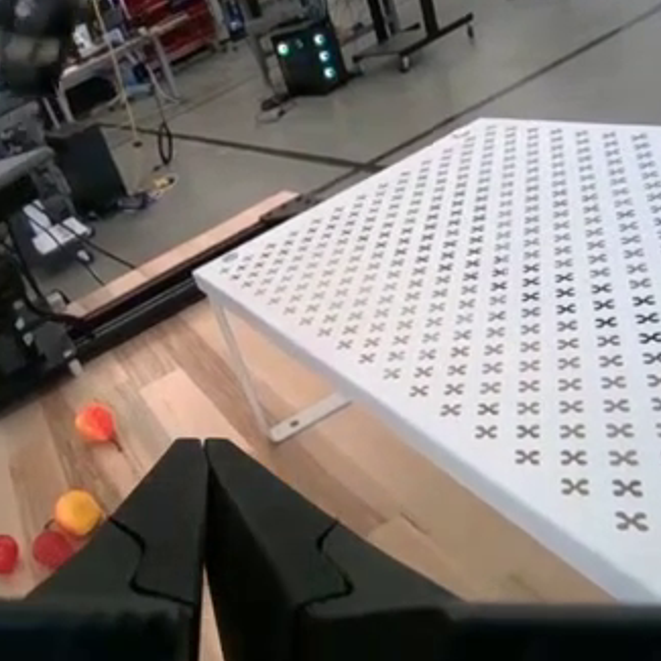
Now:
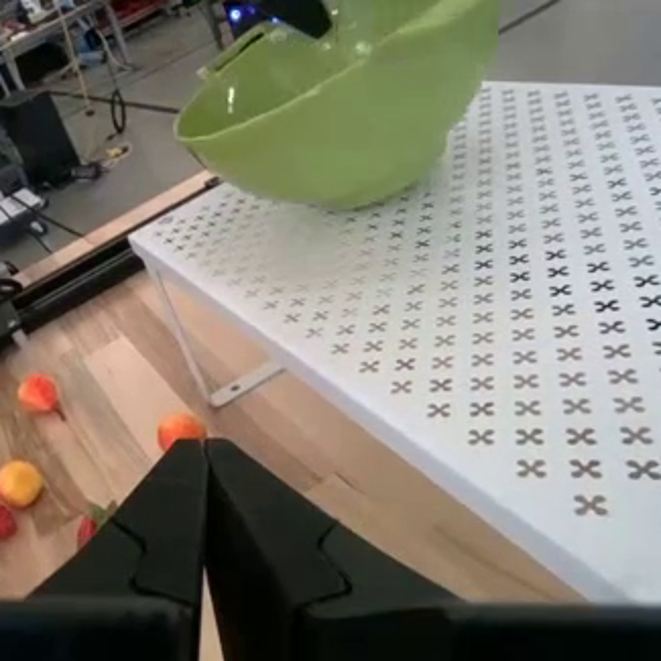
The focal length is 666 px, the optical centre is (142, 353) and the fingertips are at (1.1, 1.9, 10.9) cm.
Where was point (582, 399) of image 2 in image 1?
[625, 424]
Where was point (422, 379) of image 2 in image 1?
[470, 402]
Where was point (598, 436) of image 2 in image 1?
[640, 458]
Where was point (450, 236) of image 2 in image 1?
[498, 270]
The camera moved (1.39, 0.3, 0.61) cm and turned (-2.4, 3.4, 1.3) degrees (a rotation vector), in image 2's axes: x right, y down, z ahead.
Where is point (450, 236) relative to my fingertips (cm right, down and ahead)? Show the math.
Match in image 1: (498, 270)
Lens distortion: small
With the camera's turn undone = (498, 270) rotated by (2.4, -3.4, -1.3) degrees = (449, 237)
Parallax in x = 449 - 450 = -1 px, too small to triangulate
Depth by eye ≈ 26.6 cm
Right of the camera = (x - centre x) · depth / focal length = (450 - 142) · 26.6 / 666 = 12.3 cm
Down from the camera = (y - centre y) · depth / focal length = (236 - 353) · 26.6 / 666 = -4.7 cm
From the fingertips = (right, down, depth) - fingertips = (12.3, -4.7, 26.6) - (1.1, 1.9, 10.9) = (11.2, -6.6, 15.7) cm
Between the fingers? no
